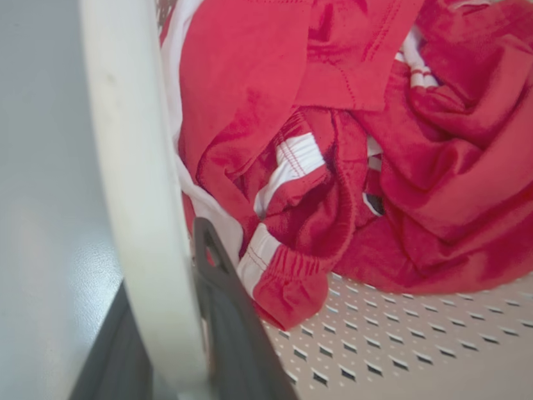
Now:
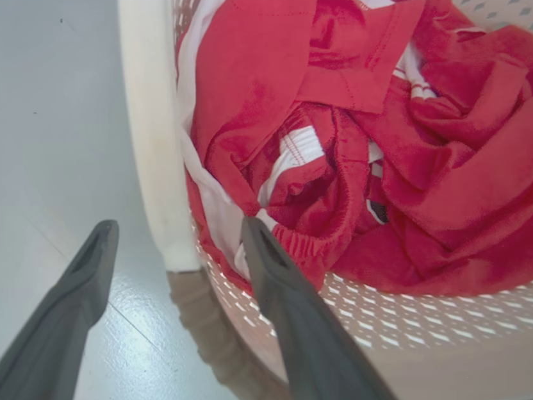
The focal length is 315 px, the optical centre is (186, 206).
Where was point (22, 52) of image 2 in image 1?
out of view
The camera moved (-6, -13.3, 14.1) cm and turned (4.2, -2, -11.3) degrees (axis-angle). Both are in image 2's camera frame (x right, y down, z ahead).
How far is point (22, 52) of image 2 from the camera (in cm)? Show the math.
Match in image 1: out of view, so can't triangulate
Depth ≈ 19.5 cm
